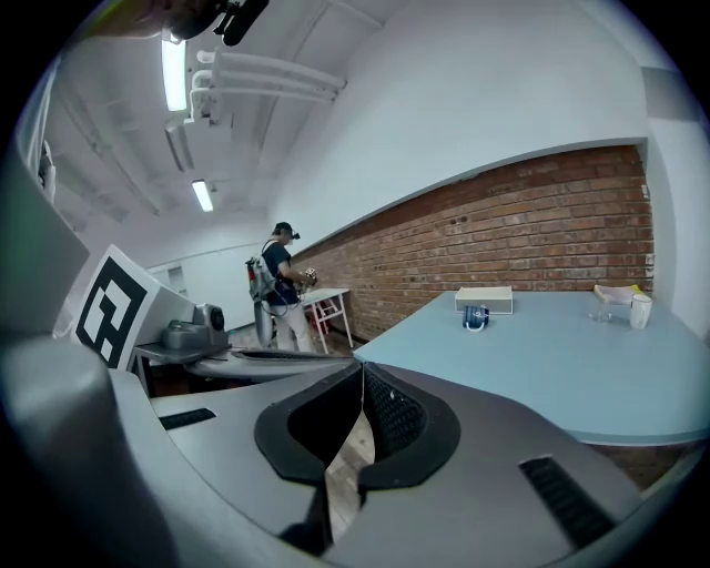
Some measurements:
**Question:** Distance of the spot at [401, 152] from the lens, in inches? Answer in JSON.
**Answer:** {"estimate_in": 35.8}

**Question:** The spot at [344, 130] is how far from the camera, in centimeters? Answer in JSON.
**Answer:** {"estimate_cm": 121.9}

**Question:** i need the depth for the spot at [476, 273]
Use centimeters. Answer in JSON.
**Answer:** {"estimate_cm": 88.5}

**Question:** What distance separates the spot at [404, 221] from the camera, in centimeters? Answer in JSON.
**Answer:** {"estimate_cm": 119.4}

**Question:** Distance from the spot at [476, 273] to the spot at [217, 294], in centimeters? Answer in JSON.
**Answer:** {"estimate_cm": 479.6}

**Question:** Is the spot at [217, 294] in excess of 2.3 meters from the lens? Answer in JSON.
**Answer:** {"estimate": true}

